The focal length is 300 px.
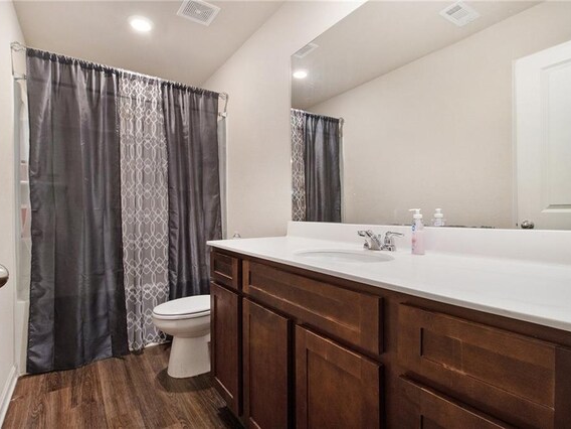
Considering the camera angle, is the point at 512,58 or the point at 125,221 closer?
the point at 512,58

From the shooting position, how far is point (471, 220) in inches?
46.3

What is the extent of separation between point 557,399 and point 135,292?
2391 millimetres

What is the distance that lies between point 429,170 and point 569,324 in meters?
0.91

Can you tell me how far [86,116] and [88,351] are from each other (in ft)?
5.45

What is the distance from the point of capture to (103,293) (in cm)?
214

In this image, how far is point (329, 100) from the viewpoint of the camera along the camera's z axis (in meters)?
1.78

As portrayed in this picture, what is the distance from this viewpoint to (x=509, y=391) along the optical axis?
568 mm

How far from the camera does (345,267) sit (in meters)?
0.95

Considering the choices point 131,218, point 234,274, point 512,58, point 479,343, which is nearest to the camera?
point 479,343

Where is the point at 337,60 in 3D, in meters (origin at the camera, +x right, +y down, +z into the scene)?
(0.29, -0.86, 1.72)

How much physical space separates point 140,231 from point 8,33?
1.44 meters

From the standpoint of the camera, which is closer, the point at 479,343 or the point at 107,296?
the point at 479,343

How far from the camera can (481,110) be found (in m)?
1.16

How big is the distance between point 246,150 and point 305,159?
74 cm

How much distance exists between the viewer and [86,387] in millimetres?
1793

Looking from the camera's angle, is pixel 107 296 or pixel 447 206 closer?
pixel 447 206

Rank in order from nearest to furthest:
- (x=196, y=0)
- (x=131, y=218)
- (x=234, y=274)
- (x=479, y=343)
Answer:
(x=479, y=343) < (x=234, y=274) < (x=196, y=0) < (x=131, y=218)

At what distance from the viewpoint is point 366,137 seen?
1.59m

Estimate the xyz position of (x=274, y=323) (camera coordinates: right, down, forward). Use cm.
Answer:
(-4, 41, 114)

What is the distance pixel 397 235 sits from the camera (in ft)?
4.52

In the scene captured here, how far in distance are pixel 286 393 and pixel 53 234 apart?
1.86 meters

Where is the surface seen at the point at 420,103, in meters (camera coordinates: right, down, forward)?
(0.59, -0.49, 1.37)
